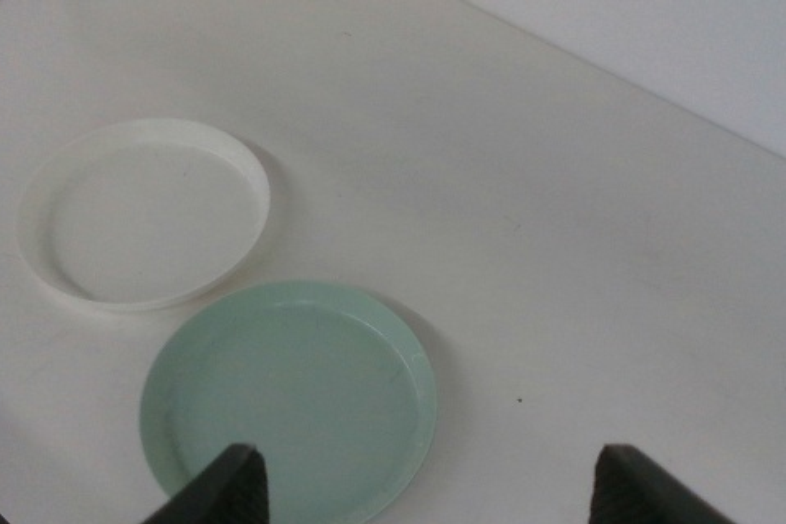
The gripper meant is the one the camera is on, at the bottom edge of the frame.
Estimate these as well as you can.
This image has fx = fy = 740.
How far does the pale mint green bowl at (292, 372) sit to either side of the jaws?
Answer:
0.073m left.
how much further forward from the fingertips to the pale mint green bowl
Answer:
About 0.347m.
